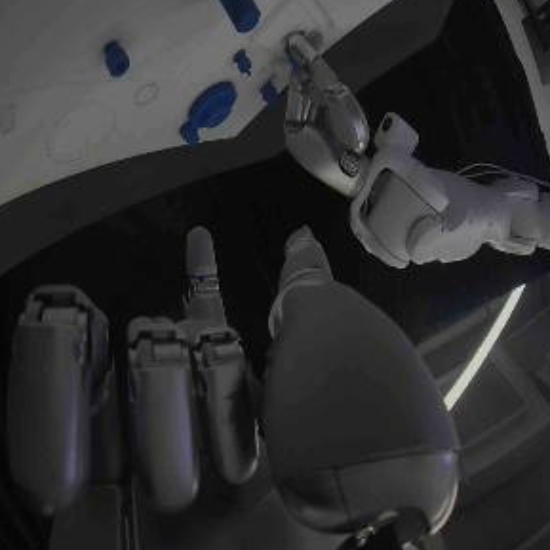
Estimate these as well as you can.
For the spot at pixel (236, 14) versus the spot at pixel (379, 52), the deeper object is the spot at pixel (379, 52).
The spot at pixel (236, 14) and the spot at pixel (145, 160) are 23 cm apart.
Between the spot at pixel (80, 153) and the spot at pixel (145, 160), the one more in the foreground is the spot at pixel (80, 153).
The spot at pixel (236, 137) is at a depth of 45 cm.
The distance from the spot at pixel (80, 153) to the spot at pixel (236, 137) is 31 cm.
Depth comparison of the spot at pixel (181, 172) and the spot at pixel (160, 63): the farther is the spot at pixel (181, 172).
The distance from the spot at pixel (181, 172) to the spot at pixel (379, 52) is 45 cm.
